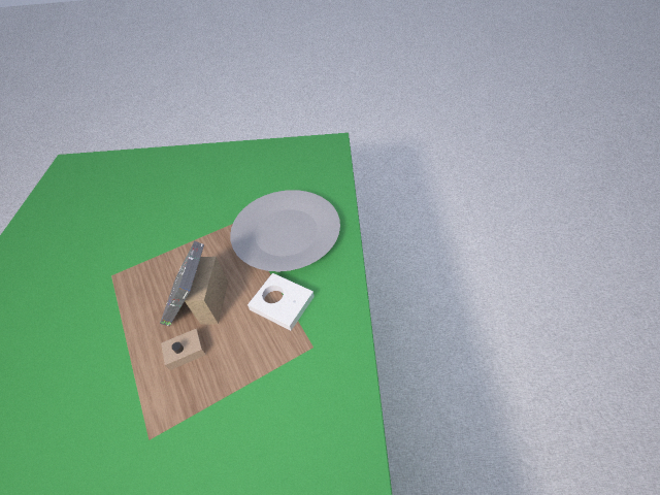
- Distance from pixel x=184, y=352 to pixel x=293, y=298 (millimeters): 222
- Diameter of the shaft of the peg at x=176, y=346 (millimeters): 17
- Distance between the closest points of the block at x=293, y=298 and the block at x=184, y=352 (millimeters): 103
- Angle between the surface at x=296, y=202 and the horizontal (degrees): 18
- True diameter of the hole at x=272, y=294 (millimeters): 43
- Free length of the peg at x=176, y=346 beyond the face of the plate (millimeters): 14
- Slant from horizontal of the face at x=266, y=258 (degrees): 17
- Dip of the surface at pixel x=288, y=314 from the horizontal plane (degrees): 0
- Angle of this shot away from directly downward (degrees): 40
